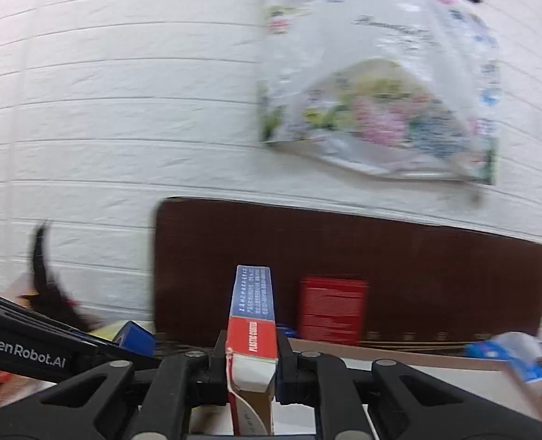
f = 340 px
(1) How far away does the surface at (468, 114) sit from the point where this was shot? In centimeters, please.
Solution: 52.3 centimetres
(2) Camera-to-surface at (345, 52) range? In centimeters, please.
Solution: 48.1 centimetres
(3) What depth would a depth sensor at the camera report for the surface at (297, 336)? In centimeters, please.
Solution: 53.0 centimetres
